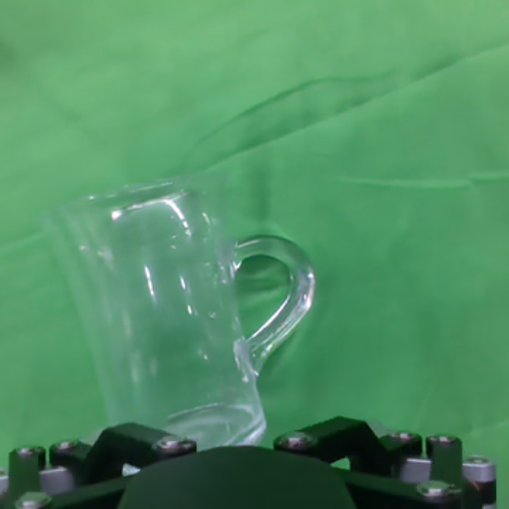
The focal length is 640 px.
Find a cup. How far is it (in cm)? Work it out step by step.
Pixel: (151, 255)
Edge pixels: (90, 347), (313, 273)
Apparent span = √((313 - 90)² + (347 - 273)²) = 235 px
True span ≈ 12.9 cm
Depth = focal length × true span / apparent span = 640 × 12.9 / 235 = 35.1 cm
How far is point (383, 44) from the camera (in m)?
0.334
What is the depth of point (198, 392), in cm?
34.5
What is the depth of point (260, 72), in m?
0.341
